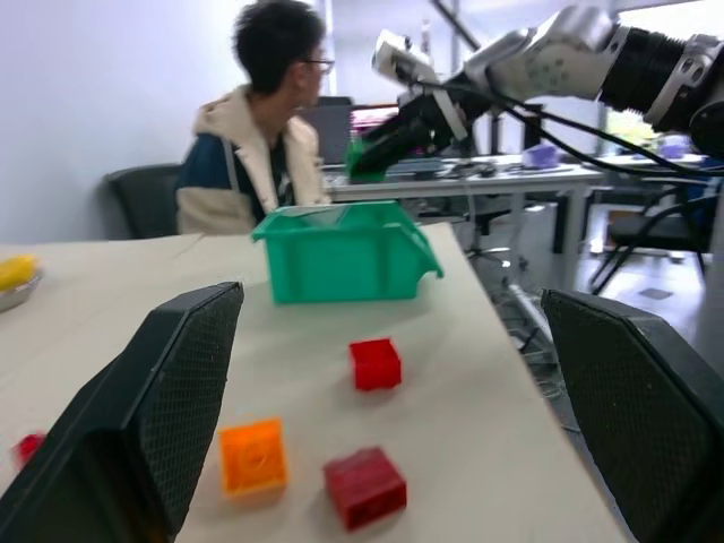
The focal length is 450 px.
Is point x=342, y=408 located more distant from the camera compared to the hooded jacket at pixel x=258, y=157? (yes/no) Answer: no
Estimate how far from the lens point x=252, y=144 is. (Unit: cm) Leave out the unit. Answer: 101.3
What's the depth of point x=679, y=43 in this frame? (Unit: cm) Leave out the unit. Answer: 30.7
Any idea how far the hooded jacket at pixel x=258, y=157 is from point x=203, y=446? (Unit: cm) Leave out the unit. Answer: 101.0
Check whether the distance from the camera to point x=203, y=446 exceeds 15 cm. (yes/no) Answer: no
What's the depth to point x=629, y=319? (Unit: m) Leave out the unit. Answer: 0.074
